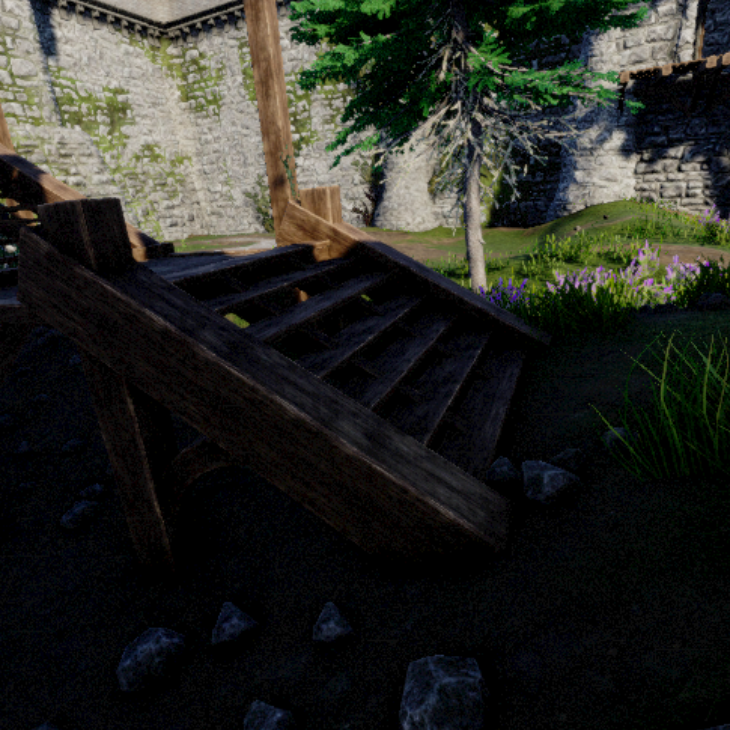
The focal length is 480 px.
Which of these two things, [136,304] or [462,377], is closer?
[136,304]

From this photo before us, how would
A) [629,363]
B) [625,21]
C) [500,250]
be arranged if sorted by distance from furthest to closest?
[500,250]
[625,21]
[629,363]

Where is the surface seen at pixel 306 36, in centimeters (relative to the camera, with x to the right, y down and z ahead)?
(-98, -543, 788)

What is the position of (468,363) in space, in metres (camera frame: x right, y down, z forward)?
(0.86, -0.02, 4.08)

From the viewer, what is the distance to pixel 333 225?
5.21 metres

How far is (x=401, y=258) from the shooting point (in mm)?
5196

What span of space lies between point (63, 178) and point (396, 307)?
1673 centimetres

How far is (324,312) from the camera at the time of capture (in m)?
3.74

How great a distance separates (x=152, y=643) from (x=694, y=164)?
25243 mm

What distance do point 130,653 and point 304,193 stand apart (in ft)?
14.4

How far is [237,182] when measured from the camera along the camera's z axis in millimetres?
32262

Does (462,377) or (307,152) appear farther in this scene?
(307,152)

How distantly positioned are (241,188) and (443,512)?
33766 millimetres

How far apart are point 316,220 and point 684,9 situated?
22113mm

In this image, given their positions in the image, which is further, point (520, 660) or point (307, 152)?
point (307, 152)

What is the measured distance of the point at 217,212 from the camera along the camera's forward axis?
3370 centimetres

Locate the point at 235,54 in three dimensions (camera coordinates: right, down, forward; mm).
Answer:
(-8048, -19188, 29295)

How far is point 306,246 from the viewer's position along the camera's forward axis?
4.83m

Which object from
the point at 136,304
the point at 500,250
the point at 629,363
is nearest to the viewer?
the point at 136,304

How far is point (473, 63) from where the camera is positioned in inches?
286

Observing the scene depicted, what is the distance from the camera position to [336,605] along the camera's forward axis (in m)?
2.40

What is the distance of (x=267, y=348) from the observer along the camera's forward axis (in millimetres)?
2721

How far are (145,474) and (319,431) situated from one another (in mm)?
1496
